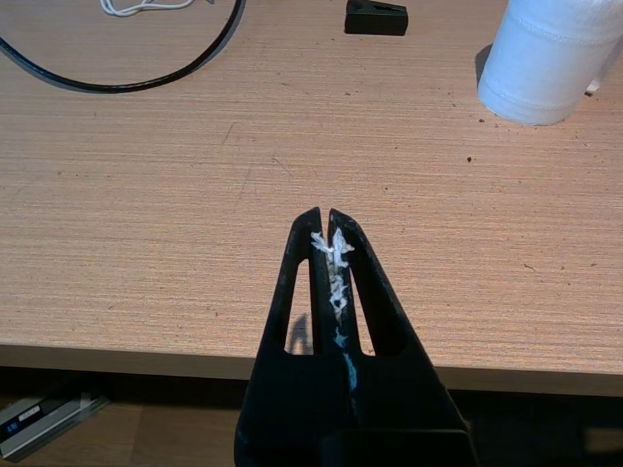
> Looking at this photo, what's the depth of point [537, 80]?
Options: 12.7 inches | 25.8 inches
12.7 inches
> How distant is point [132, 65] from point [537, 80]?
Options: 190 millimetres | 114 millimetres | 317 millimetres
317 millimetres
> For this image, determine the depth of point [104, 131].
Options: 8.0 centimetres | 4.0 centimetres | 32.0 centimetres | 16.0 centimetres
32.0 centimetres
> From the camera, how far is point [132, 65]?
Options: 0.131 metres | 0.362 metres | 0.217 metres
0.362 metres
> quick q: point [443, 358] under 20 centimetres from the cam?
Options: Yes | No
No
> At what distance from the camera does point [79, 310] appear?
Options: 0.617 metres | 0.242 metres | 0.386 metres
0.242 metres
